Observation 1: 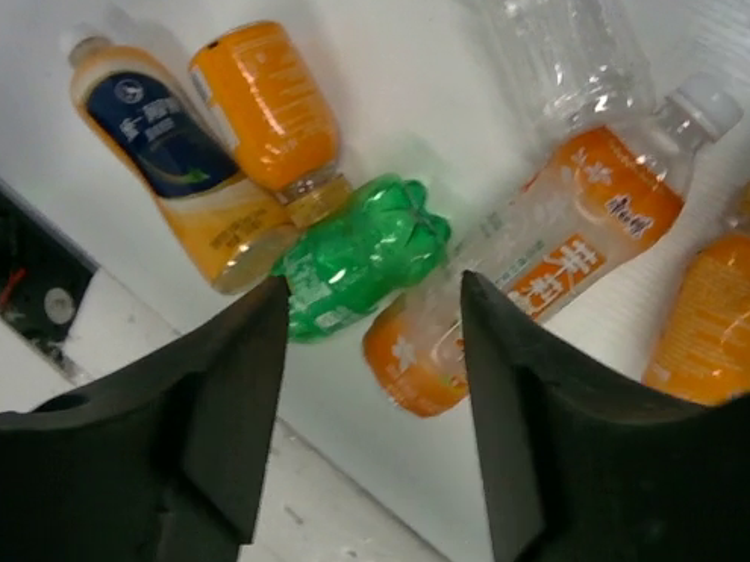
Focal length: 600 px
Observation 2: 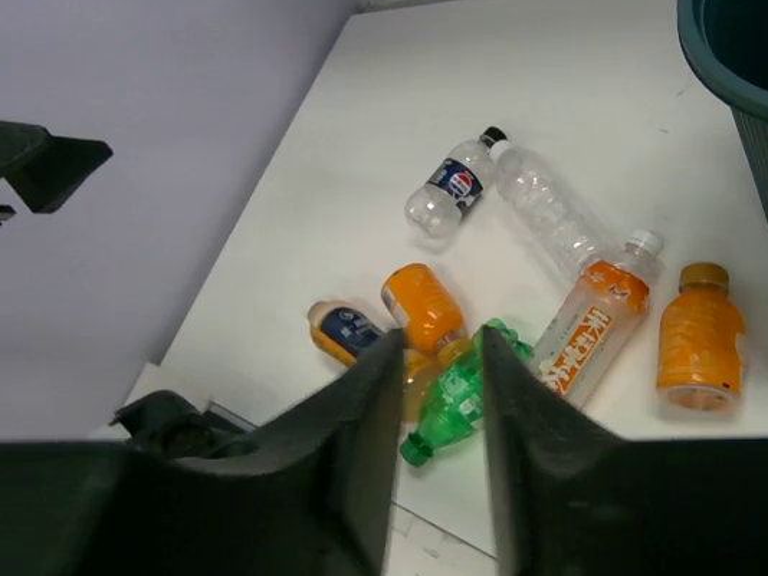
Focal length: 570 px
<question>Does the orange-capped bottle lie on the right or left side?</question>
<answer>right</answer>
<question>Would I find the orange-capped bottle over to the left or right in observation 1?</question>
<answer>left</answer>
